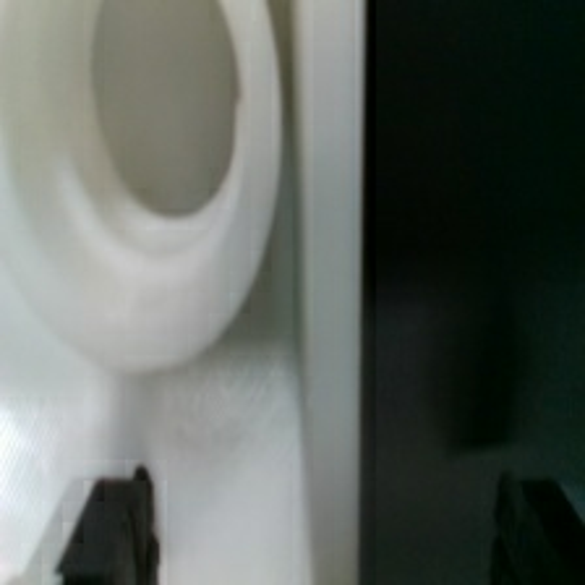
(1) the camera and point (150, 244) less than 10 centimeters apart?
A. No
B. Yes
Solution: B.
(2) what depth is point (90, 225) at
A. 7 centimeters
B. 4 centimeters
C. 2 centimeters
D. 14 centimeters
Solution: A.
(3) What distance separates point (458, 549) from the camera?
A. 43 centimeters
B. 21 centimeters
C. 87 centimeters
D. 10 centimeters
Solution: D.
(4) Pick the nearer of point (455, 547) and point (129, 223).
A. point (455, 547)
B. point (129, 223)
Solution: B.
